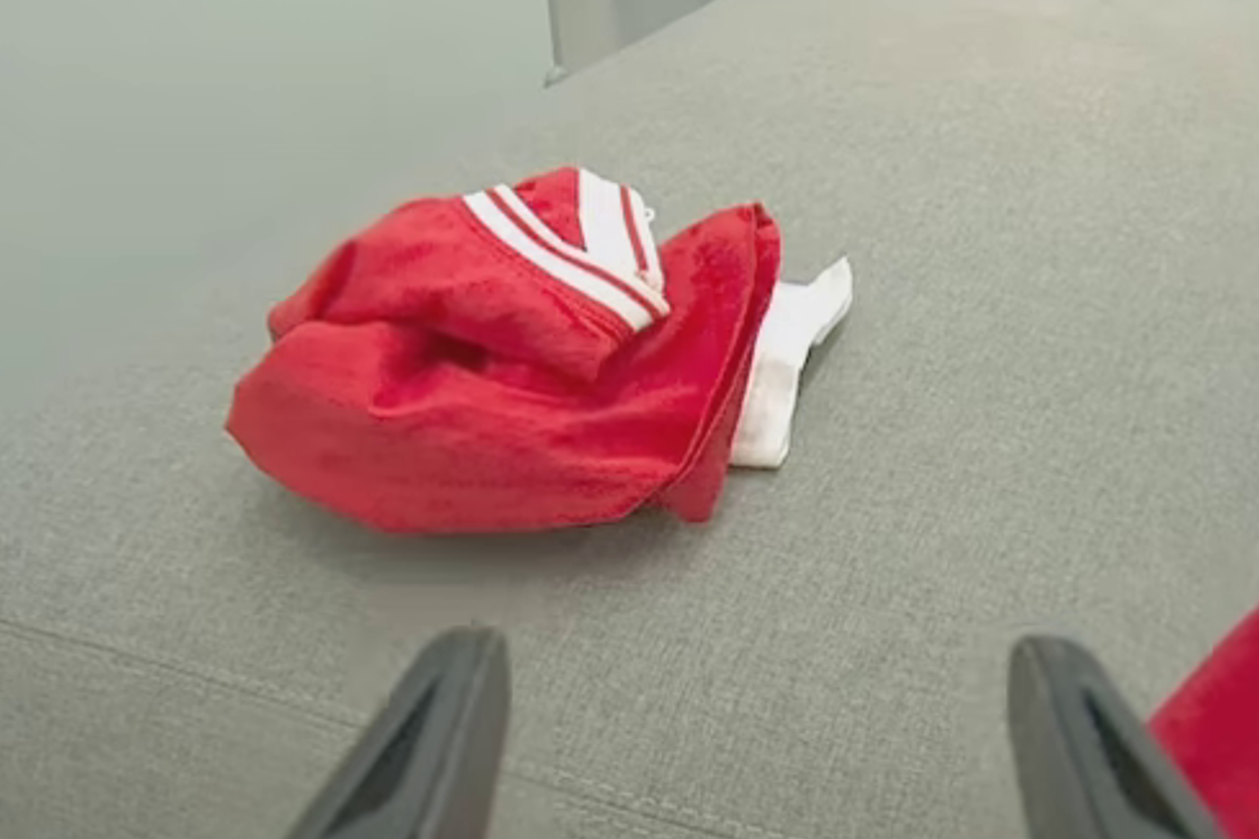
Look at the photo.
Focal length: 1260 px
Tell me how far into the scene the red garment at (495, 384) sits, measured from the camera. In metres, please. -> Approx. 0.372 metres.
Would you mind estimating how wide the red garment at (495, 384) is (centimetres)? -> Approx. 14.7 centimetres.
